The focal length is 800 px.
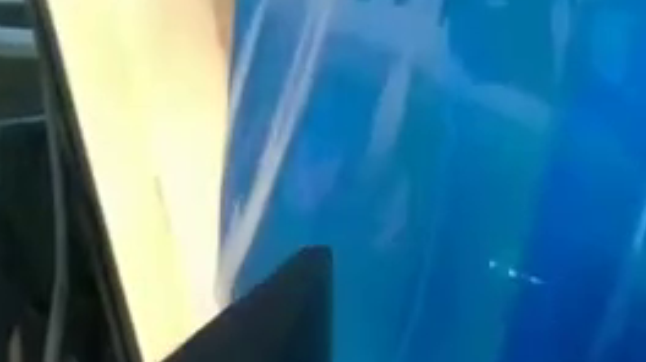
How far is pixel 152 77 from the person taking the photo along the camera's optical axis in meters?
0.280

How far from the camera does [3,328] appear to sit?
2.409ft

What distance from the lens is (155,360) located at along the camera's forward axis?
1.026 ft

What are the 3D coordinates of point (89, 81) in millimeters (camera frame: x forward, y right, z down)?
(323, -94, -40)

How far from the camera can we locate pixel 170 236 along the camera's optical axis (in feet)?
0.944

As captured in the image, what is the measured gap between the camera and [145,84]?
0.286 meters

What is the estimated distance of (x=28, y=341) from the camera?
0.743m

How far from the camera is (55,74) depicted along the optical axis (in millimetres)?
349

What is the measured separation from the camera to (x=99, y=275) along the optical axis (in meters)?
0.334

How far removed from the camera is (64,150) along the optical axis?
35.0 cm
